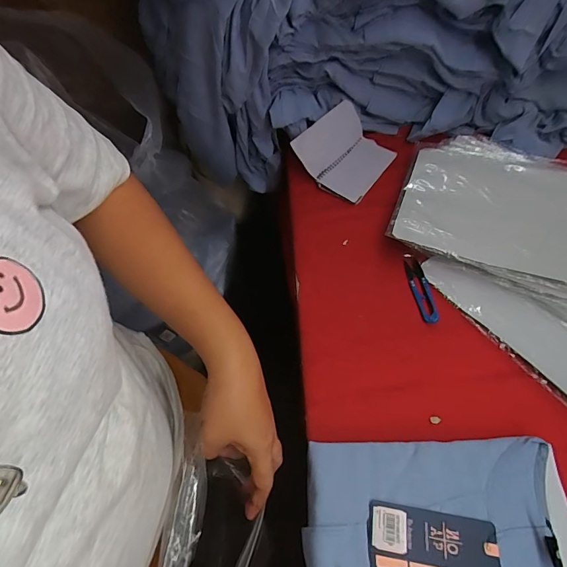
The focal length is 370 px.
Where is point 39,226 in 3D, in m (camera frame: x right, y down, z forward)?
(-0.128, -0.030, 0.195)

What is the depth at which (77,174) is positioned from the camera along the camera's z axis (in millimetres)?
288

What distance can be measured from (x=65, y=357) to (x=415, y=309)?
0.445 m

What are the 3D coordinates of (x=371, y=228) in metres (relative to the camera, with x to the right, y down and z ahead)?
(0.141, -0.087, 0.591)

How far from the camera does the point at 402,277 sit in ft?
1.804

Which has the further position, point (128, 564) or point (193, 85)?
point (193, 85)

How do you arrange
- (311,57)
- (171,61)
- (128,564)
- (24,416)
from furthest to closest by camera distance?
(171,61), (311,57), (128,564), (24,416)

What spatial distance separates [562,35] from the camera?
1.863 ft

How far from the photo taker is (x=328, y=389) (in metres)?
0.480

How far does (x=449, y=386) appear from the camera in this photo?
46.9 cm

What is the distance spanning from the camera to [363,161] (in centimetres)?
67.1

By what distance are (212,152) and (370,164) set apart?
31.8 centimetres

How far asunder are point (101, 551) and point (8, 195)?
0.227 metres

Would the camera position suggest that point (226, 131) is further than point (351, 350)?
Yes

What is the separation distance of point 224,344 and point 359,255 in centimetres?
30.9

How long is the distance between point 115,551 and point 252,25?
631mm

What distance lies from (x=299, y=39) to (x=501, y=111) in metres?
0.382

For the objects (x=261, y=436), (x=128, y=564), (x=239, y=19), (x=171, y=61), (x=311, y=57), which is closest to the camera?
(x=128, y=564)

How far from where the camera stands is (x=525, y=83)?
620mm

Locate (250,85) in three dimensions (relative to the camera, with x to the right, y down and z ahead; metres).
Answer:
(-0.054, -0.324, 0.607)

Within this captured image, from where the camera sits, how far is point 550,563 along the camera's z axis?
344 millimetres

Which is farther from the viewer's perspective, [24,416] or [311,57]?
[311,57]

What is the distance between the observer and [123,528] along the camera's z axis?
26.0 centimetres
